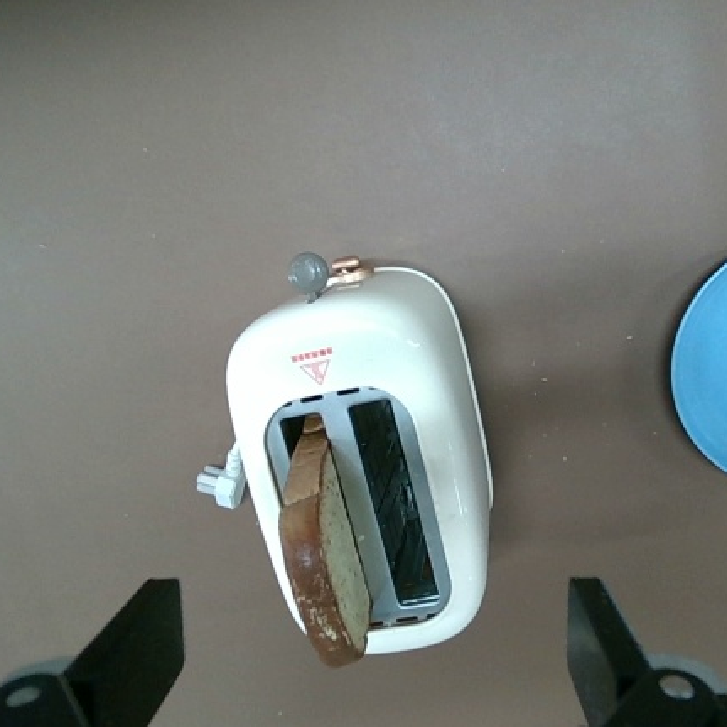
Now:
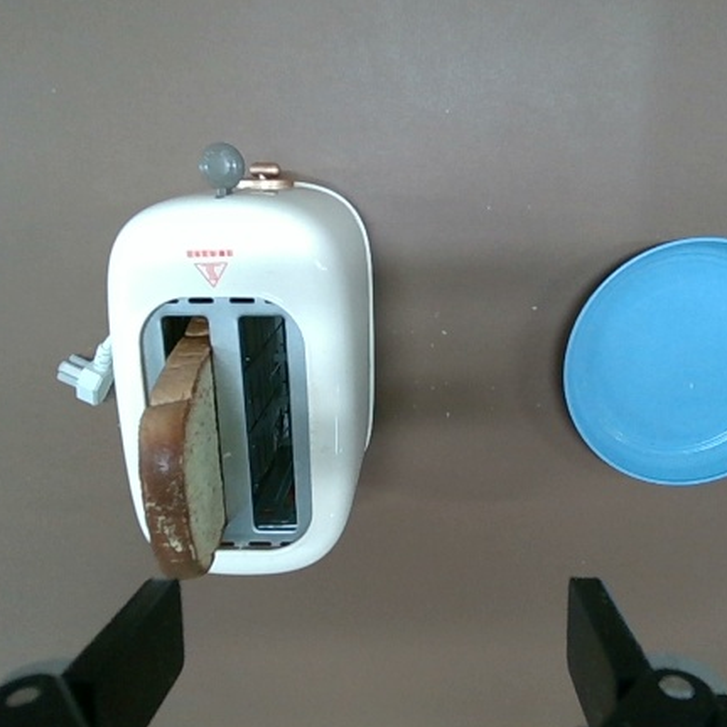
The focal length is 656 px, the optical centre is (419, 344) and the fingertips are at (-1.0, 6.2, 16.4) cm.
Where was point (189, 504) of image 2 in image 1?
[336, 592]
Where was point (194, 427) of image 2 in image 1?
[327, 518]
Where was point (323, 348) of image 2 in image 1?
[429, 420]
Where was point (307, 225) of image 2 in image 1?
[393, 309]
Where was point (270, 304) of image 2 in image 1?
[374, 390]
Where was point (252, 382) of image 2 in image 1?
[371, 464]
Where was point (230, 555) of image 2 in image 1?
[381, 635]
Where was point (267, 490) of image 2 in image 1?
[404, 565]
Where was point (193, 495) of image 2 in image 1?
[337, 583]
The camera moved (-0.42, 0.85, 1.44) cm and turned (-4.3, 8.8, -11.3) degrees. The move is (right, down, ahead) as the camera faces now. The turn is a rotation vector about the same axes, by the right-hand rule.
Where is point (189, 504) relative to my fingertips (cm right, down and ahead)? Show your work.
Same point in image 1: (336, 592)
Lens distortion: small
With the camera's turn undone = (336, 592) rotated by (4.3, -8.8, 11.3) degrees = (191, 514)
Parallax in y = 514 - 504 = 10 px
Pixels from centre = 514 - 344 = 170 px
Depth = (focal length * move down - pixels from centre * move ahead) / parallax = (656 * 0.85 - 170 * 1.44) / 10 = (557.6 - 244.8) / 10 = 312.8 / 10 = 31.3 cm
Right of the camera = (x - centre x) * depth / focal length = (189 - 419) * 31.3 / 656 = -11.0 cm
Down from the camera = (y - centre y) * depth / focal length = (504 - 344) * 31.3 / 656 = 7.6 cm
From the fingertips = (right, down, depth) - fingertips = (-11.0, 7.6, 31.3) - (-1.0, 6.2, 16.4) = (-10.0, 1.4, 14.9) cm
Would the fingertips close on that exact spot? no
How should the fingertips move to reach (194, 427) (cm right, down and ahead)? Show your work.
Same point in image 1: (327, 518)
Lens distortion: small
With the camera's turn undone = (327, 518) rotated by (4.3, -8.8, 11.3) degrees = (195, 440)
Parallax in y = 440 - 427 = 13 px
Pixels from centre = 440 - 344 = 96 px
Depth = (focal length * move down - pixels from centre * move ahead) / parallax = (656 * 0.85 - 96 * 1.44) / 13 = (557.6 - 138.24) / 13 = 419.36 / 13 = 32.3 cm
Right of the camera = (x - centre x) * depth / focal length = (194 - 419) * 32.3 / 656 = -11.1 cm
Down from the camera = (y - centre y) * depth / focal length = (427 - 344) * 32.3 / 656 = 4.1 cm
From the fingertips = (right, down, depth) - fingertips = (-11.1, 4.1, 32.3) - (-1.0, 6.2, 16.4) = (-10.1, -2.1, 15.9) cm
Would the fingertips close on that exact spot? no
